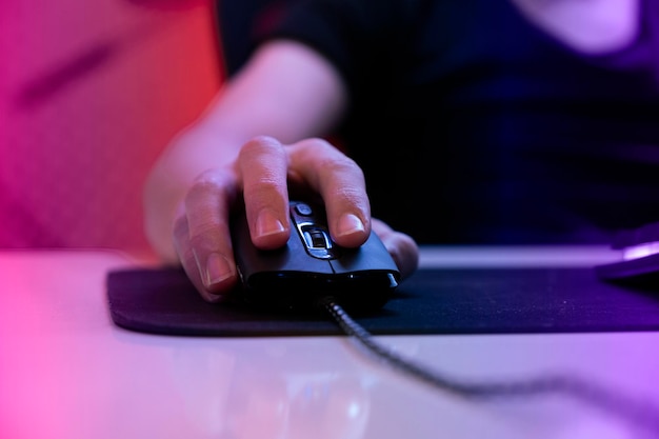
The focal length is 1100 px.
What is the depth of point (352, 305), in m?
0.44
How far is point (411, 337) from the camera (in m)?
0.41
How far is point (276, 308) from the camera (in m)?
0.44
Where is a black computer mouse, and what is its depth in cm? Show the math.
Pixel: (312, 266)
Edges: (236, 256), (398, 279)
Size in pixels = sqrt((398 - 236)**2 + (279 - 256)**2) = 164 px
Physical size ~ 6.4 cm
Depth = focal length * physical size / size in pixels = 1100 * 6.4 / 164 = 42.9 cm
